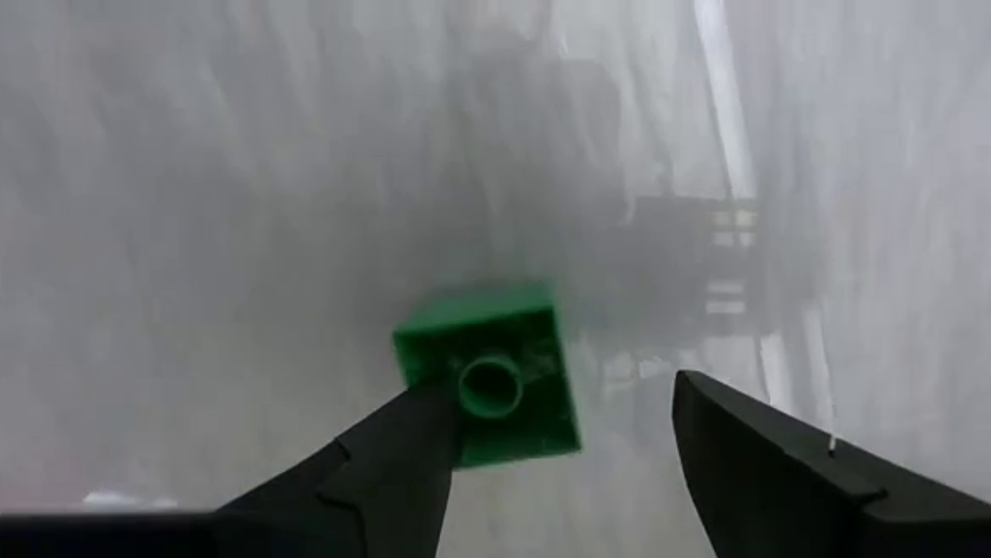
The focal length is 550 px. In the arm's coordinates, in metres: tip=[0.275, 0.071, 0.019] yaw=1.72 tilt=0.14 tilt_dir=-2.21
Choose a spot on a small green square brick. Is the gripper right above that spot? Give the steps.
Small green square brick: at (477, 338)
Spot straight below the gripper: (567, 390)
Gap right in the image ≈ -0.018 m
Gap up in the image ≈ 0.012 m
Image right, in the arm's axes = (cos(yaw), sin(yaw)) = (cos(1.72), sin(1.72)) = (-0.149, 0.989)
Image up, in the arm's axes = (-sin(yaw), cos(yaw)) = (-0.989, -0.149)
Move = gap right · image right + gap up · image up = -0.018 · (-0.149, 0.989) + 0.012 · (-0.989, -0.149) = (-0.009, -0.020) m
Goal = tip + move = (0.275, 0.071) + (-0.009, -0.020) = (0.266, 0.051) m
Length of the move = √((-0.009)² + (-0.020)²) = 0.022 m
Lined up (within 0.02 m)? 0.022 ≥ 0.02, so no
